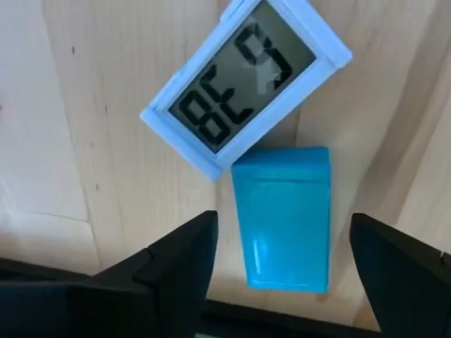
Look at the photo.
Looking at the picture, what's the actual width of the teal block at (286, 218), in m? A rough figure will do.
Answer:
About 0.03m
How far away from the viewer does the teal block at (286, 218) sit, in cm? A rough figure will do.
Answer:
About 11cm
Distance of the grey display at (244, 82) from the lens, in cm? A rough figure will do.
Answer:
About 9cm
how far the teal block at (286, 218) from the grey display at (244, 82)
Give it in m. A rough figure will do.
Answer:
About 0.05m
